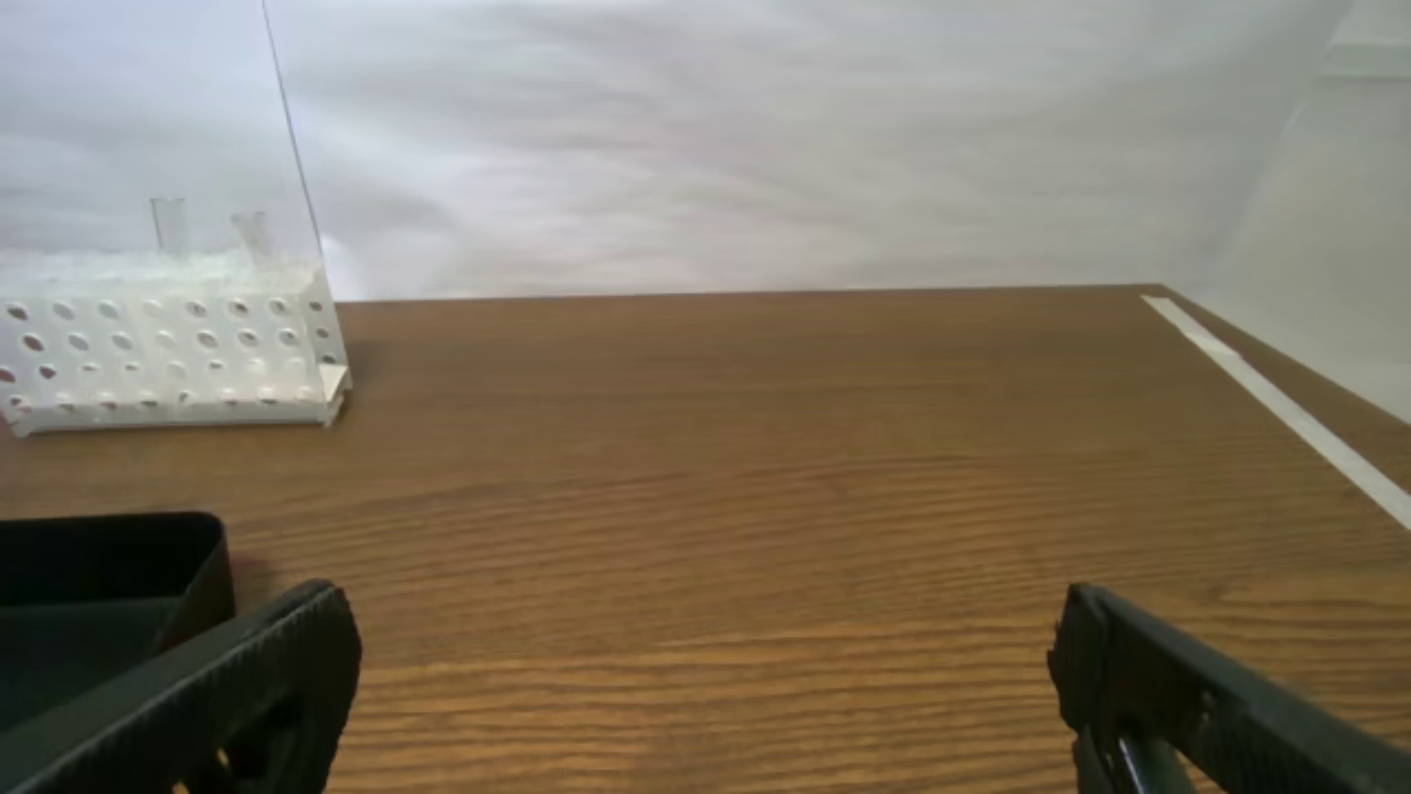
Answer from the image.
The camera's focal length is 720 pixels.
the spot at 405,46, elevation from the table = 194 millimeters
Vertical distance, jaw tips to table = 179 millimeters
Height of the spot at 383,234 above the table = 57 millimeters
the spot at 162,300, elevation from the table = 83 millimeters
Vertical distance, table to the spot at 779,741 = 0 millimeters
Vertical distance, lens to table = 255 millimeters
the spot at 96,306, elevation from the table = 80 millimeters
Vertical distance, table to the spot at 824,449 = 0 millimeters
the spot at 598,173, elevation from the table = 105 millimeters
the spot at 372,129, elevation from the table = 137 millimeters
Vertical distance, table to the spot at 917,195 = 88 millimeters
